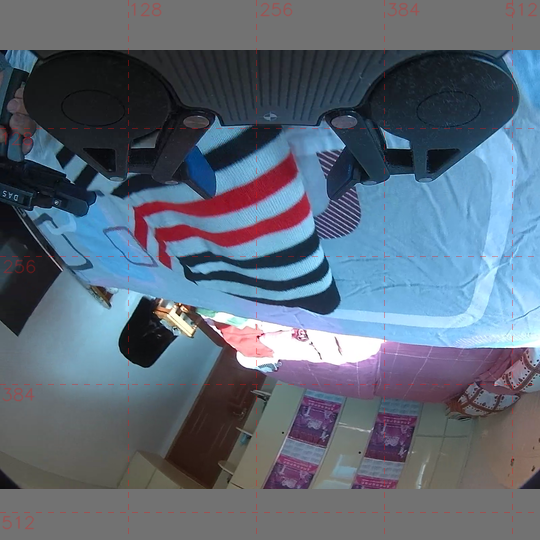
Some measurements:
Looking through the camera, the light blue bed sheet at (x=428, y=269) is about 21 centimetres away.
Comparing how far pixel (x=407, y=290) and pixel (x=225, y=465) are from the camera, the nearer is pixel (x=407, y=290).
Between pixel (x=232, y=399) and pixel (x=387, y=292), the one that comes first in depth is pixel (x=387, y=292).
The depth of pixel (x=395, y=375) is 114 centimetres.
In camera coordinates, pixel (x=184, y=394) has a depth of 297 centimetres.
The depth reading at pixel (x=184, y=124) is 6 centimetres.
